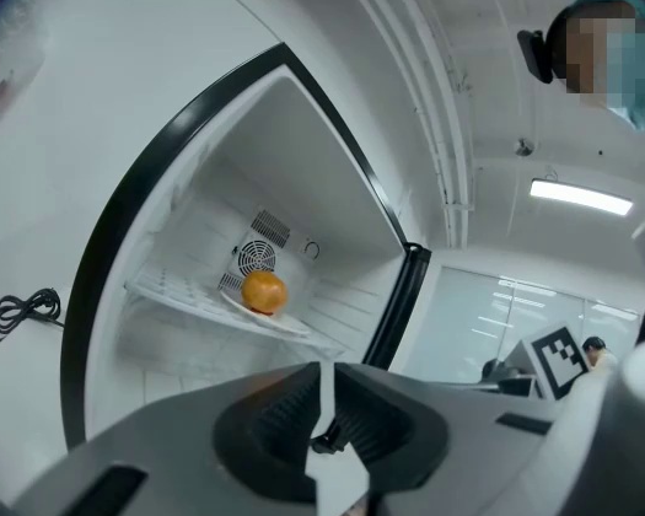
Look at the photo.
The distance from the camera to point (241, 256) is 34 cm.
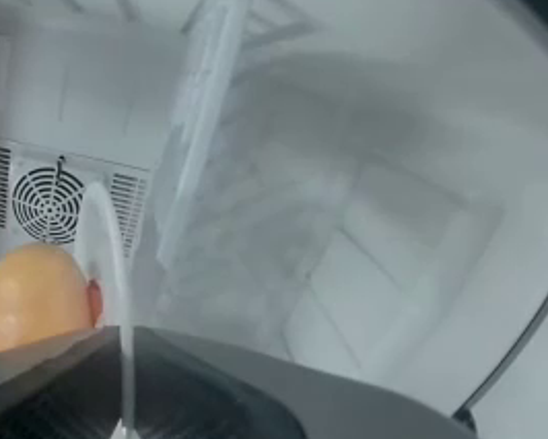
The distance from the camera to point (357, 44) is 13 cm.
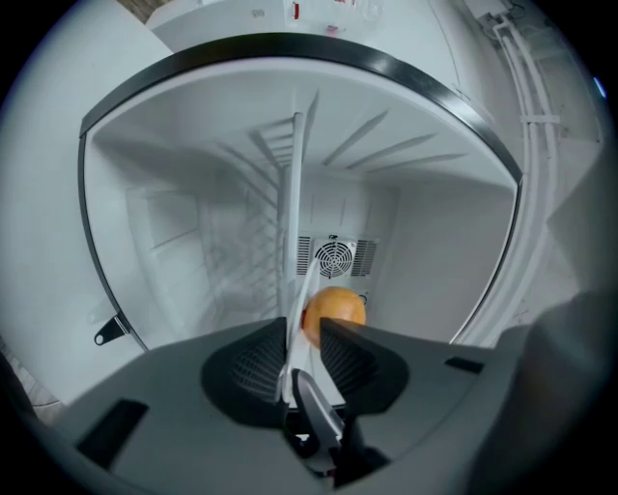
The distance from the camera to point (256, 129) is 9 cm.
